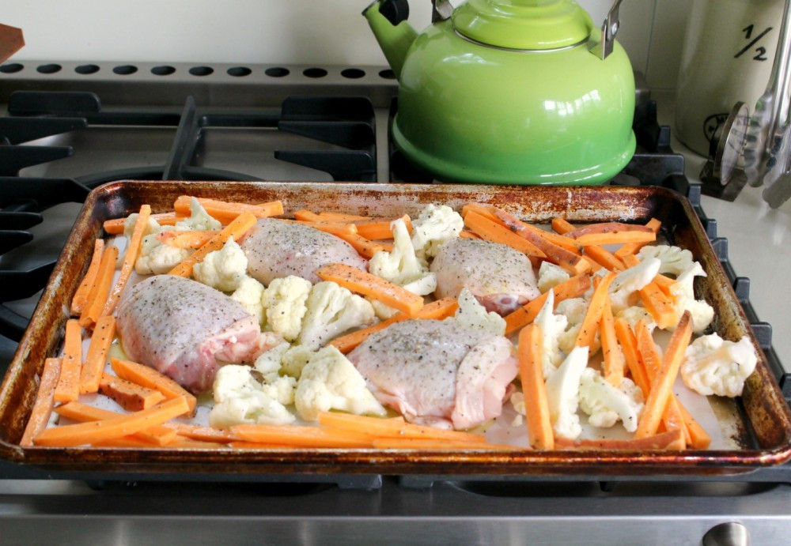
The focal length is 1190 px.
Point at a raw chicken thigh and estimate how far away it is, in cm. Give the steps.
Pixel: (438, 370)
Opposite edges: (348, 356), (509, 383)
Span in the image = √((509 - 348)² + (383 - 356)²) = 163 px
Actual span ≈ 9.7 cm
Depth = focal length · actual span / span in the image = 1190 · 9.7 / 163 = 70.8 cm
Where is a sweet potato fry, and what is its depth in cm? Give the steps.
Pixel: (111, 426)
Opposite edges: (35, 443), (188, 407)
Span in the image = √((188 - 35)² + (443 - 407)²) = 157 px
Actual span ≈ 8.9 cm
Depth = focal length · actual span / span in the image = 1190 · 8.9 / 157 = 67.5 cm
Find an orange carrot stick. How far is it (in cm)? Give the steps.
Pixel: (394, 427)
Opposite edges: (318, 418), (486, 440)
Span in the image = √((486 - 318)² + (440 - 418)²) = 169 px
Actual span ≈ 9.7 cm
Depth = focal length · actual span / span in the image = 1190 · 9.7 / 169 = 68.3 cm
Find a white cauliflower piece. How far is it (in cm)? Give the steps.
Pixel: (566, 394)
Opposite edges: (561, 435), (574, 348)
Span in the image = √((574 - 561)² + (435 - 348)²) = 88 px
Actual span ≈ 5.2 cm
Depth = focal length · actual span / span in the image = 1190 · 5.2 / 88 = 70.3 cm
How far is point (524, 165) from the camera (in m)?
0.855
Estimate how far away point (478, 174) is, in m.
0.861
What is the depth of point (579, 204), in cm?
87.1
